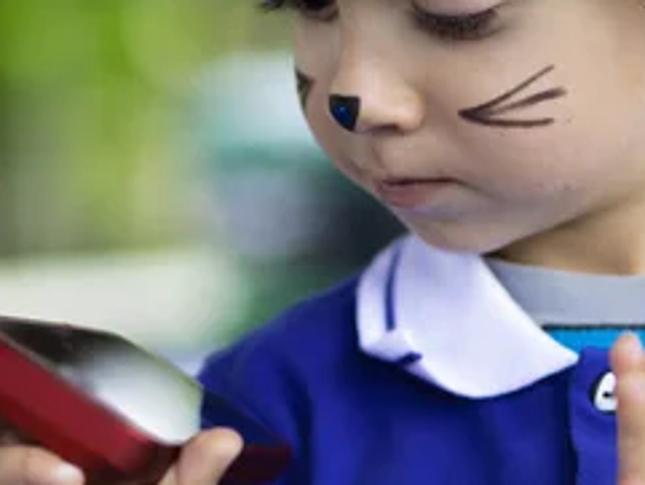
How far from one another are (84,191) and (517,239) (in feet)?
22.4

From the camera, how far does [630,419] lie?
2.72ft

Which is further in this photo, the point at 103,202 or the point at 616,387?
the point at 103,202

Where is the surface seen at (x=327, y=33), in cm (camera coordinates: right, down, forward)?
(0, -9, 96)

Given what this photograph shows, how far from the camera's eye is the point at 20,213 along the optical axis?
25.3ft

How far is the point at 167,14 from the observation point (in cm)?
738

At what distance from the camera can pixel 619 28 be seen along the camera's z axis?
950mm

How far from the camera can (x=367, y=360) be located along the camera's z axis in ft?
3.42

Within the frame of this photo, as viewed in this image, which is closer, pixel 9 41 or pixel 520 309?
pixel 520 309

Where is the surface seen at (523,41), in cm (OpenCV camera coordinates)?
(9, -9, 93)

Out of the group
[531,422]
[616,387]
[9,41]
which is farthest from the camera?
[9,41]

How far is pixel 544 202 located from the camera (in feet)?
3.19

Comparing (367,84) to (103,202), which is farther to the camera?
(103,202)

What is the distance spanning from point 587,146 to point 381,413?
0.17m

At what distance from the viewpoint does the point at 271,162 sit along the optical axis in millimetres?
3568

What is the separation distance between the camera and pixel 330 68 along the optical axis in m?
0.95

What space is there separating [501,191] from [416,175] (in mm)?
39

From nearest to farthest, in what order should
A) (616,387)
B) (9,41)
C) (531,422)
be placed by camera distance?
(616,387)
(531,422)
(9,41)

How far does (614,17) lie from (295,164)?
2.59 metres

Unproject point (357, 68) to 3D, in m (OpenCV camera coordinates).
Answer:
(0.01, -0.07, 0.93)

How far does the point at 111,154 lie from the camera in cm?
765

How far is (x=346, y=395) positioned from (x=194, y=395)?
104mm

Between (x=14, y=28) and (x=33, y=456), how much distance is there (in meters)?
6.18
